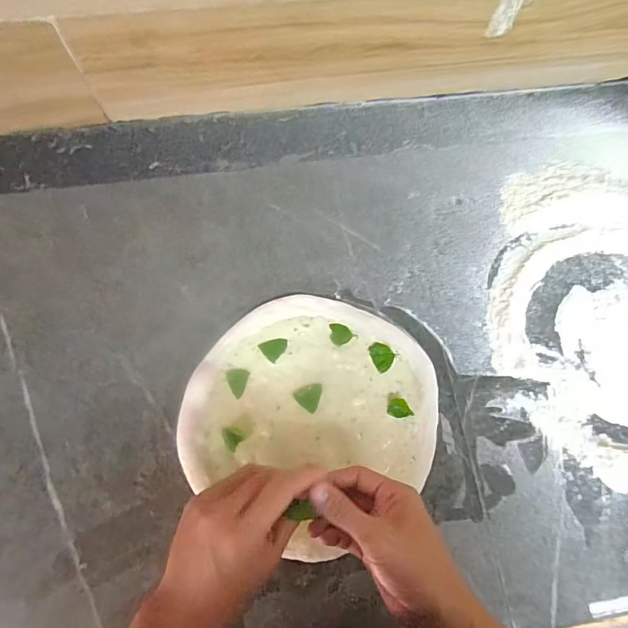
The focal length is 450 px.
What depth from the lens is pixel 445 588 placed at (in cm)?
33.4

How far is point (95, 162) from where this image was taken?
637 mm

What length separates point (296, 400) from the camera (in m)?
0.53

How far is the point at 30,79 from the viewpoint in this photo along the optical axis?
1.950 feet

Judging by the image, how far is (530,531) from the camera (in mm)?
498

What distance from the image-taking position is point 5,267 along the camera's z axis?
0.57 m

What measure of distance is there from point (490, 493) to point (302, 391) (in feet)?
0.79

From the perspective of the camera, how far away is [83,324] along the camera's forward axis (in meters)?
0.55

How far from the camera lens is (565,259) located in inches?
24.03

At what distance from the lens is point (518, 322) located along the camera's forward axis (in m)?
0.57

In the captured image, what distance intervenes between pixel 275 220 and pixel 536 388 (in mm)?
393

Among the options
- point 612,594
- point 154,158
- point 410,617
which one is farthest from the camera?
point 154,158

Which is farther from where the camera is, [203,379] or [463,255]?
[463,255]

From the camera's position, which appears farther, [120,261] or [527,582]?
[120,261]

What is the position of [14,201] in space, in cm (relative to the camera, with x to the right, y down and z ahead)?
(-40.0, -15.0, 60.6)

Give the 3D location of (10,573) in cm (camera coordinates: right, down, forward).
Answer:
(-31.0, 26.5, 46.4)

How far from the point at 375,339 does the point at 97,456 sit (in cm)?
34.7

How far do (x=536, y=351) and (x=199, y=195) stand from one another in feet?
1.58

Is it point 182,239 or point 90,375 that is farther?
point 182,239

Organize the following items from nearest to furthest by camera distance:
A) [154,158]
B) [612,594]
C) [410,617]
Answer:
[410,617] → [612,594] → [154,158]

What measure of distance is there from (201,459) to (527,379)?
1.297 feet

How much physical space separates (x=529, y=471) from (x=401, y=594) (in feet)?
0.85

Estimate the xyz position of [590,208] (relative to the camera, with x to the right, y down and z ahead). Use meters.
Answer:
(0.378, -0.145, 0.620)
